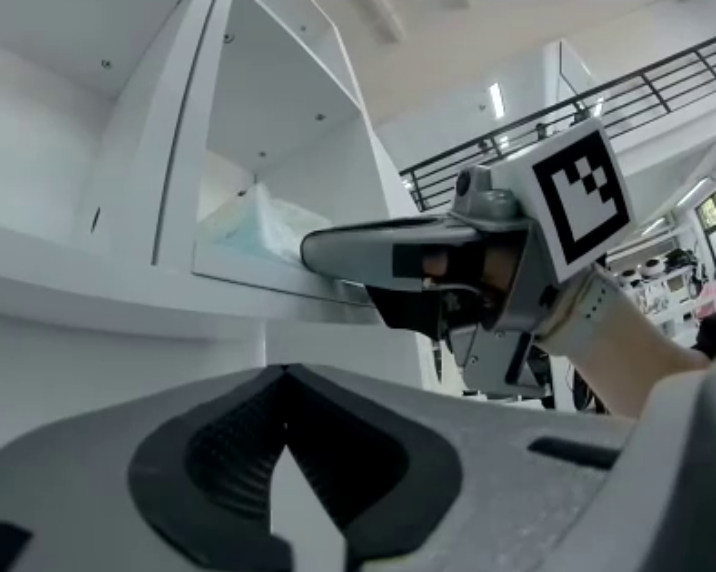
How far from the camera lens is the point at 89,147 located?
20.3 centimetres

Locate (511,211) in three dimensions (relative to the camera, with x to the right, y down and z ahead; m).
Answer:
(0.088, -0.038, 0.150)

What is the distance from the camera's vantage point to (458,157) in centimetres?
386.7

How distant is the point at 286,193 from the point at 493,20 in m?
5.010

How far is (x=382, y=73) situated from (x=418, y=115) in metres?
1.086

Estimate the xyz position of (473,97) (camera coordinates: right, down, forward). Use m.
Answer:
(2.314, -3.274, 4.344)

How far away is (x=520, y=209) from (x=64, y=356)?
399 mm

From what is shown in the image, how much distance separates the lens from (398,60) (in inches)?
141.02

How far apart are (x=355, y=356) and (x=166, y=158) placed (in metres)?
0.313

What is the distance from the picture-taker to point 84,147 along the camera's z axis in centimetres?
19.7

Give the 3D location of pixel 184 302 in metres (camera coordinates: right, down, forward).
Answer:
(-0.062, 0.008, 0.088)

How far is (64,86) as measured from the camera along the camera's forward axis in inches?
6.20

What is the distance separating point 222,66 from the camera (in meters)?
0.241

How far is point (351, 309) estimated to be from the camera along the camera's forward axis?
20.0 centimetres

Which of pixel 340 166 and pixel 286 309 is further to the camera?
pixel 340 166

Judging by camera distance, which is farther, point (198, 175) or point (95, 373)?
point (95, 373)

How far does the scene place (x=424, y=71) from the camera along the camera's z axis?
12.441ft

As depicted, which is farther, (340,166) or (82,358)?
(340,166)

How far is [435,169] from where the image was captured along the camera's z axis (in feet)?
13.255

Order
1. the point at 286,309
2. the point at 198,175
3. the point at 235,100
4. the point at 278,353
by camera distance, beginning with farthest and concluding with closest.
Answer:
the point at 278,353
the point at 235,100
the point at 286,309
the point at 198,175

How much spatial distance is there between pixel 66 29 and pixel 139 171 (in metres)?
0.332

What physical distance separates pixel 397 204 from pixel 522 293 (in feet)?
4.617

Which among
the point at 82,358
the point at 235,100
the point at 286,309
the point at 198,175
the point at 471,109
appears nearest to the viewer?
the point at 198,175
